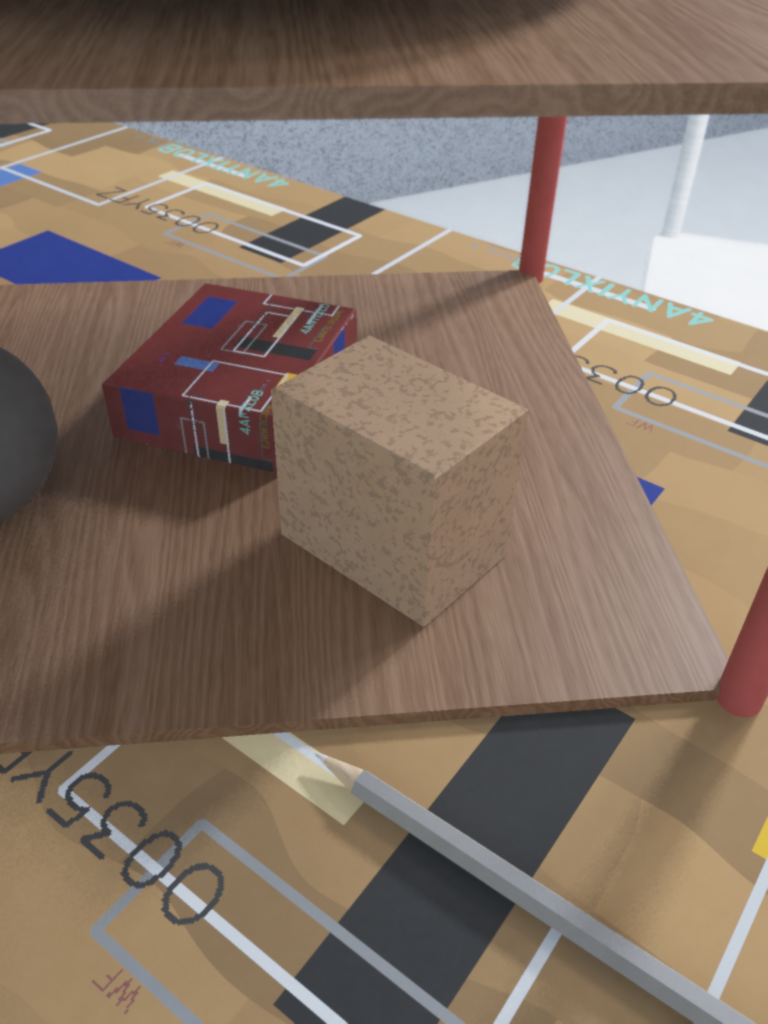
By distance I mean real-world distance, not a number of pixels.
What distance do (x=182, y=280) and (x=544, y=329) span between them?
0.19 meters

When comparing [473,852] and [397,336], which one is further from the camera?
[397,336]

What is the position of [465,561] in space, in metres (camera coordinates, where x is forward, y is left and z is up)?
(0.285, -0.026, -0.016)

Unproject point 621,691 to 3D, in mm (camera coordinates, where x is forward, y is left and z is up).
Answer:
(267, -71, -54)

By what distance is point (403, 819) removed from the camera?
23.3cm

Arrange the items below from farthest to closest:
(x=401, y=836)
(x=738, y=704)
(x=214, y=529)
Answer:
(x=214, y=529)
(x=738, y=704)
(x=401, y=836)

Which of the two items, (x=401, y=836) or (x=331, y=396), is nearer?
(x=401, y=836)

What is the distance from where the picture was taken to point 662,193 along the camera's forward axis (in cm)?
279.6

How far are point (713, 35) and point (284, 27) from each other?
3.34 inches

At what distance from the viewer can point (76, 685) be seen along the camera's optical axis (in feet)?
0.87

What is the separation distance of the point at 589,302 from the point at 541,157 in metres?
0.08

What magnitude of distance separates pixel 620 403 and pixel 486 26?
0.23 m

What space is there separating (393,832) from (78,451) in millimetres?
199

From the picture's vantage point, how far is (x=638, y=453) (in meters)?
0.36

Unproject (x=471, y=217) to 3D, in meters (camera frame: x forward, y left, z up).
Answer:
(2.626, -0.258, 0.868)

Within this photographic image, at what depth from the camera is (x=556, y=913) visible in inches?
8.39

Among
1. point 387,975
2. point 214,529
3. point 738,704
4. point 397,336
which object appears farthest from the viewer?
point 397,336

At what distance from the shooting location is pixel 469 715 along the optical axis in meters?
0.26

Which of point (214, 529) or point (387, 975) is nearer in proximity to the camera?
point (387, 975)

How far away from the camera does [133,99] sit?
0.472ft

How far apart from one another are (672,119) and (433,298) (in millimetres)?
3045

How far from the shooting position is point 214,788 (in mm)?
245

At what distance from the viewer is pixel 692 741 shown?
26.0 centimetres
